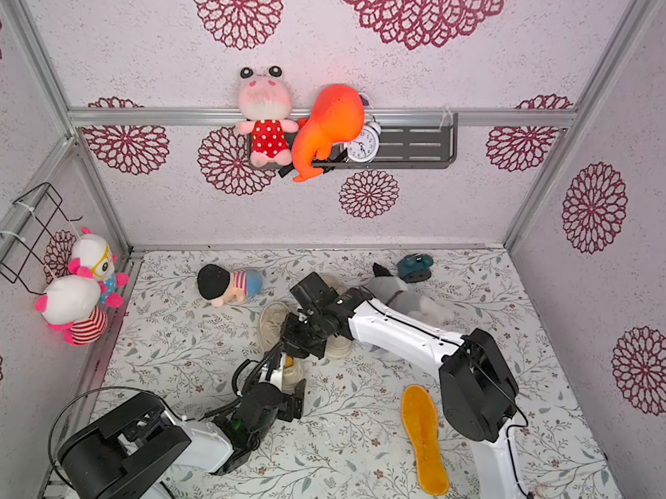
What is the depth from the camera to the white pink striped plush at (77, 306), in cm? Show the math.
Physical size ≈ 15.7 cm
Edge pixels: (52, 281), (102, 330)
Size in the image = √((102 - 52)² + (330 - 281)²) = 70 px
Focal length ≈ 400 px
Distance = focal length × physical size / size in the image = 400 × 15.7 / 70 = 89.7 cm
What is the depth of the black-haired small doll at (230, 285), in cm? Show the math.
Physical size ≈ 17.3 cm
Edge pixels: (197, 285), (263, 285)
Size in the image = 263 - 197 = 66 px
Distance = focal length × physical size / size in the image = 400 × 17.3 / 66 = 104.8 cm
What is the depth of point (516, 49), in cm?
85.4
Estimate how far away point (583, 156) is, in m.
0.97
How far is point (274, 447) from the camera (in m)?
0.86
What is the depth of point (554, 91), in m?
0.92
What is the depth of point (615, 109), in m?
0.86
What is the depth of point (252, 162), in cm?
89.8
